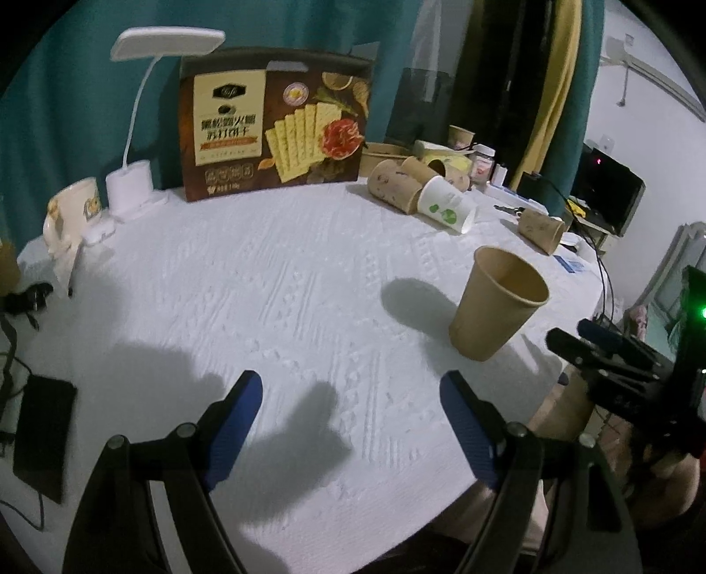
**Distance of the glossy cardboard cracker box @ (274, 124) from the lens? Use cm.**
35.7 centimeters.

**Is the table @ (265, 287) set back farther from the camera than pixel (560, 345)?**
Yes.

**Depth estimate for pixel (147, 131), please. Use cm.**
32.7 centimeters.

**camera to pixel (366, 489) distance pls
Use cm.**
13.9 centimeters.

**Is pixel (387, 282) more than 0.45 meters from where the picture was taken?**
No.

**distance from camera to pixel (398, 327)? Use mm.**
242 millimeters.

